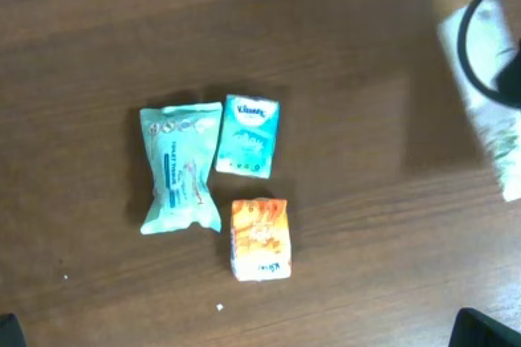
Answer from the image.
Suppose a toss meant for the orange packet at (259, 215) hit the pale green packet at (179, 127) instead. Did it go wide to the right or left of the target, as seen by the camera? Left.
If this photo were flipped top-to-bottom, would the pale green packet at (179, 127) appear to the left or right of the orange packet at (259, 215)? Left.
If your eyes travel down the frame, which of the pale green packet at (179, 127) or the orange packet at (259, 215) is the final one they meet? The orange packet.
